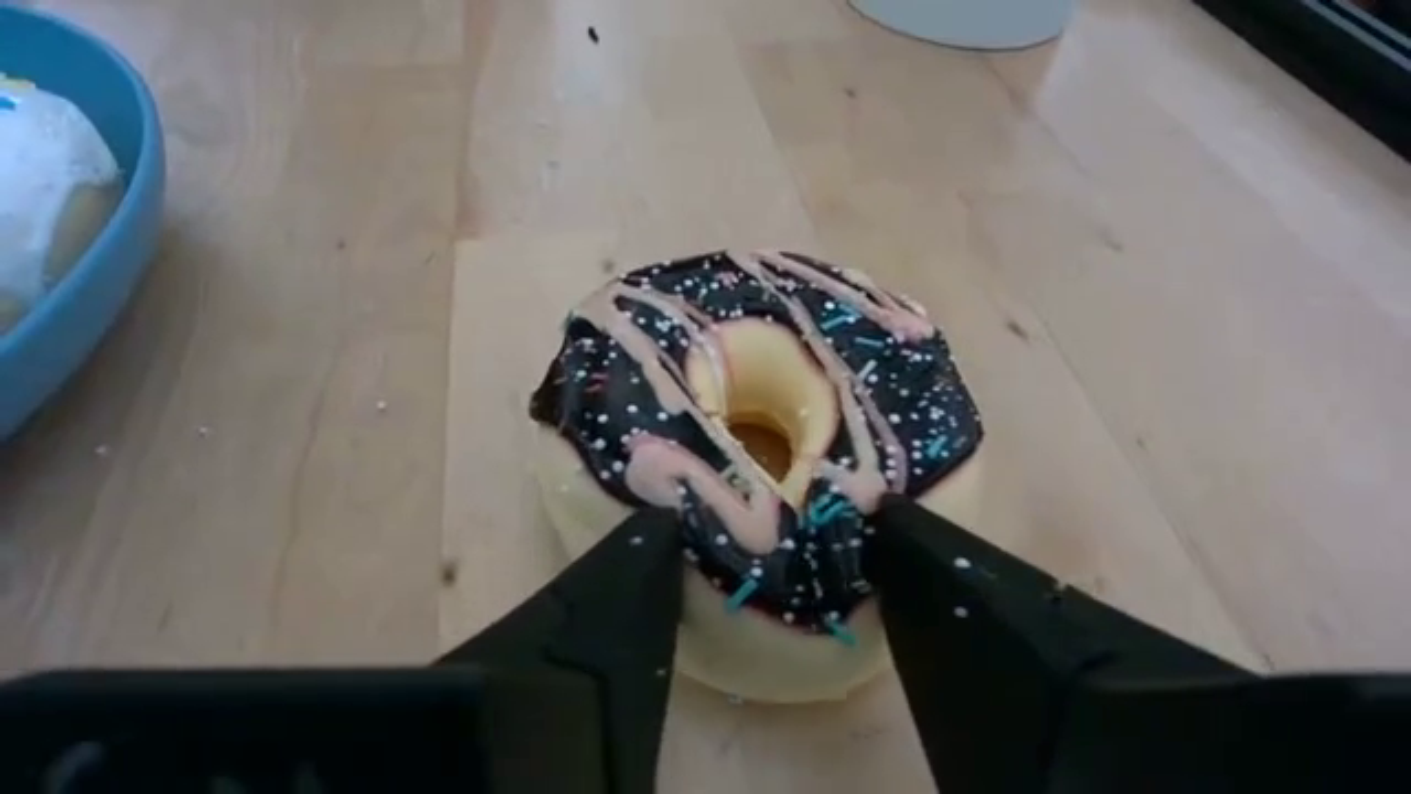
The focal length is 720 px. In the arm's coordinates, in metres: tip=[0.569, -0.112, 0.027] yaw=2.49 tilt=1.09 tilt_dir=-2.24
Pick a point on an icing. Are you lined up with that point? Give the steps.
Icing: at (777, 550)
Where the gripper would land if lowered vertically: (778, 522)
Error right in the image ≈ -0.002 m
Error up in the image ≈ -0.009 m
Image right, in the arm's axes = (cos(yaw), sin(yaw)) = (cos(2.49), sin(2.49)) = (-0.795, 0.606)
Image up, in the arm's axes = (-sin(yaw), cos(yaw)) = (-0.606, -0.795)
Move = error right · image right + error up · image up = -0.002 · (-0.795, 0.606) + (-0.009) · (-0.606, -0.795) = (0.007, 0.006) m
New position = tip + move = (0.569, -0.112) + (0.007, 0.006) = (0.576, -0.106) m
Distance to move = √(0.007² + 0.006²) = 0.009 m
Lined up (within 0.02 m)? 0.009 < 0.02, so yes
